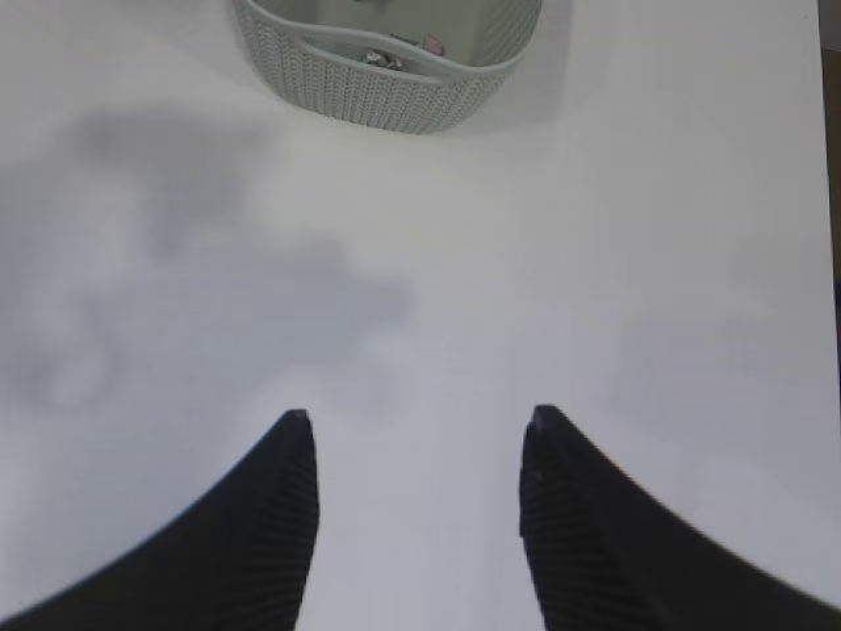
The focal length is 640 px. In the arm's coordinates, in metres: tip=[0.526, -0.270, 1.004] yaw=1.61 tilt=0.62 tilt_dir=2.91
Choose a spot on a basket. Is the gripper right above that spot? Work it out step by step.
Basket: pixel (308, 45)
Where the gripper would land: (329, 409)
Error right in the picture ≈ -0.016 m
Error up in the picture ≈ 0.162 m
Picture right, in the arm's axes = (cos(yaw), sin(yaw)) = (cos(1.61), sin(1.61)) = (-0.039, 0.999)
Picture up, in the arm's axes = (-sin(yaw), cos(yaw)) = (-0.999, -0.039)
Move = error right × picture right + error up × picture up = -0.016 × (-0.039, 0.999) + 0.162 × (-0.999, -0.039) = (-0.161, -0.022) m
Target = tip + move = (0.526, -0.270) + (-0.161, -0.022) = (0.365, -0.292) m
Distance to move = √((-0.161)² + (-0.022)²) = 0.162 m
Lined up (within 0.02 m)? 0.162 ≥ 0.02, so no
